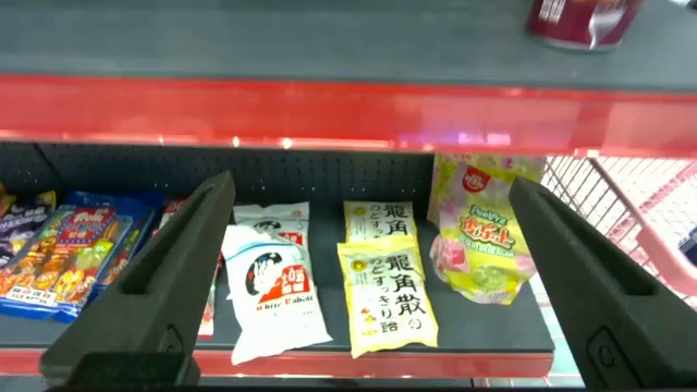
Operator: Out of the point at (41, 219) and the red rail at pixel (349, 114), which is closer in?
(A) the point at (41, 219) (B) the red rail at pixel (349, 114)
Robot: (B)
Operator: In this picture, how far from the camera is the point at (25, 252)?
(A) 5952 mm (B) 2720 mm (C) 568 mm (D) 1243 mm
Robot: (C)
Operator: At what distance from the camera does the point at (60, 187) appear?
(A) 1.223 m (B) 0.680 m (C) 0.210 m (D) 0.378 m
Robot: (B)
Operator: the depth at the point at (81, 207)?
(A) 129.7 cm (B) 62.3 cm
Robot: (B)
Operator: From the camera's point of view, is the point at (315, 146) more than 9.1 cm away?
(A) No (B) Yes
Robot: (B)
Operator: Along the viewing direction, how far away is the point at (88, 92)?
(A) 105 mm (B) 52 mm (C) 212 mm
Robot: (C)
